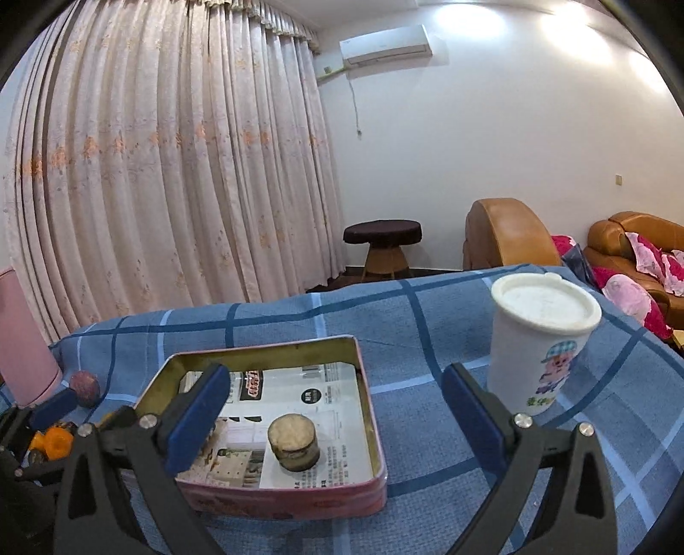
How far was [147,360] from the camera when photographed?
0.889 feet

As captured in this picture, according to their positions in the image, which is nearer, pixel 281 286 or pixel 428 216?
pixel 281 286

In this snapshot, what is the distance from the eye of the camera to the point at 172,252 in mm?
1054

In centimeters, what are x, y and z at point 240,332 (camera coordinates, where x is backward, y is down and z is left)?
(-27.9, 4.5, 10.5)

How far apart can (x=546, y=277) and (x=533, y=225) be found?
1.014 metres

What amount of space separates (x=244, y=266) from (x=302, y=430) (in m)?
1.402

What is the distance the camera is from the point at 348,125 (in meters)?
2.105

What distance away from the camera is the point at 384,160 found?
7.044 feet

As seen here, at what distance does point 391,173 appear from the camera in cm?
217.7

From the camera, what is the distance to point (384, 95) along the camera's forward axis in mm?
1842

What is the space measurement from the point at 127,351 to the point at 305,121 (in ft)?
7.176

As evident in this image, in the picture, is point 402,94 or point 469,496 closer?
point 469,496

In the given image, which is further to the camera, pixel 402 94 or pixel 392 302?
pixel 402 94

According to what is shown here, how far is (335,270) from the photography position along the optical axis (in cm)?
249.4

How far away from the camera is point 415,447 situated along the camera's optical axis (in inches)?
6.44

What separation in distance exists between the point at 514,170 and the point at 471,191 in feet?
1.550

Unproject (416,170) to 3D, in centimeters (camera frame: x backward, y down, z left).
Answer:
(-207.6, -109.1, -73.3)
